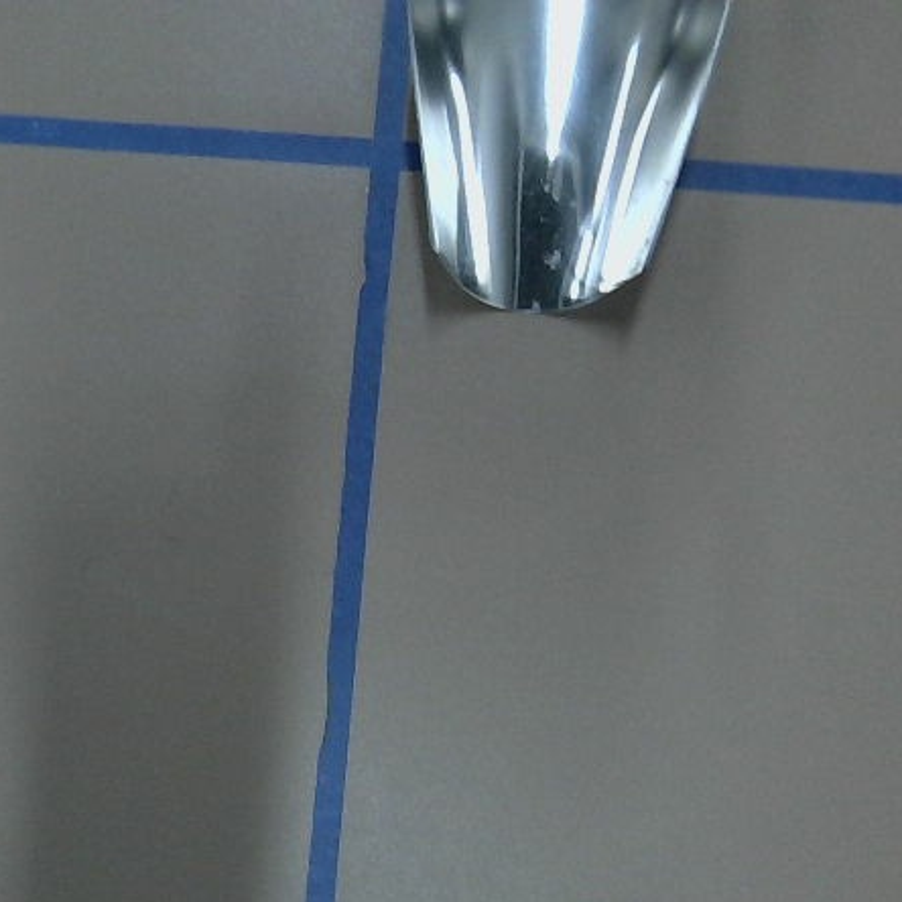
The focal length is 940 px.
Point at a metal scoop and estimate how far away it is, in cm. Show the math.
Position in the image: (559, 106)
Edges: (423, 155), (683, 155)
Size in pixels = 683 - 423 = 260 px
Actual size ≈ 7.9 cm
Distance = focal length · actual size / size in pixels = 940 · 7.9 / 260 = 28.6 cm
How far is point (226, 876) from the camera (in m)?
0.33
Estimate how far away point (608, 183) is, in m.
0.29
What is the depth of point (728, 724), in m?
0.32
